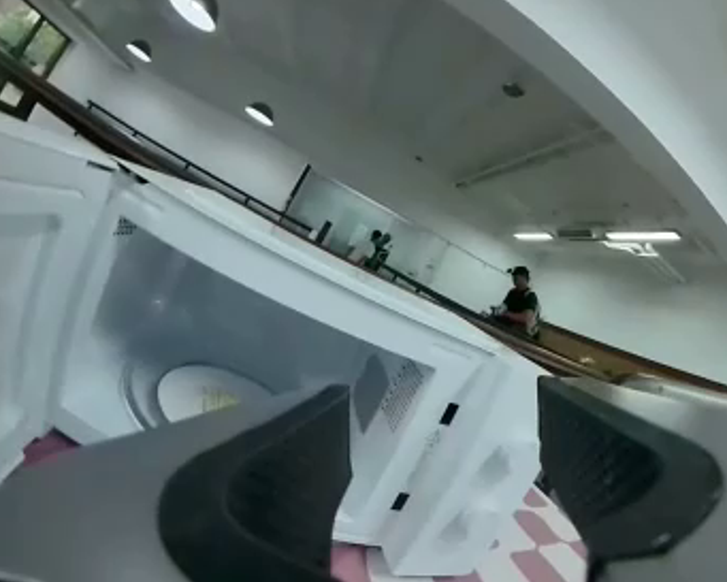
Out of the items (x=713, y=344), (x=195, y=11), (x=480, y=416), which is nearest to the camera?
(x=480, y=416)

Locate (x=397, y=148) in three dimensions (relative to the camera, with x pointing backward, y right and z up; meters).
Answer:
(-5.695, 0.582, 2.701)

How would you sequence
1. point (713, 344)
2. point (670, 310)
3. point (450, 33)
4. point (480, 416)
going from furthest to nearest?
point (670, 310) → point (713, 344) → point (450, 33) → point (480, 416)

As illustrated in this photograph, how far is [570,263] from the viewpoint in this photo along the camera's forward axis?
18.320 ft

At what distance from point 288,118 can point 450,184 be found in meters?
3.363

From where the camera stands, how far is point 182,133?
207.01 inches

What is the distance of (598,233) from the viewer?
12.803 feet

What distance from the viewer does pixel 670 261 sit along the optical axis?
11.849ft

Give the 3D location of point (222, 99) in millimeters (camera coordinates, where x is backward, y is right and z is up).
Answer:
(-5059, -2668, 3257)

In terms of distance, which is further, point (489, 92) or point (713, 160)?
point (489, 92)

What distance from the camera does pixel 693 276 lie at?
333.8cm

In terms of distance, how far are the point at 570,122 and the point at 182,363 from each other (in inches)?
152.92

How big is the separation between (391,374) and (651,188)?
4.341 meters

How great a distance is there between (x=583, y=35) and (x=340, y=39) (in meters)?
3.547

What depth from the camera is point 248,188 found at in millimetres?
5744

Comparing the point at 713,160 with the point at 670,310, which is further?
the point at 670,310

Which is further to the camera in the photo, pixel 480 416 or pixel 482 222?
pixel 482 222

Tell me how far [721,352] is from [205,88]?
359.91 inches

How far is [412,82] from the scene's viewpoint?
358.4 centimetres

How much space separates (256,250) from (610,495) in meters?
0.234

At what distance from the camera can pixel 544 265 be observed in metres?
6.122

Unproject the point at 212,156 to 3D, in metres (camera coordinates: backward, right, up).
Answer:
(-5.487, -2.857, 2.316)

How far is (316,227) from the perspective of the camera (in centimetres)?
629.4
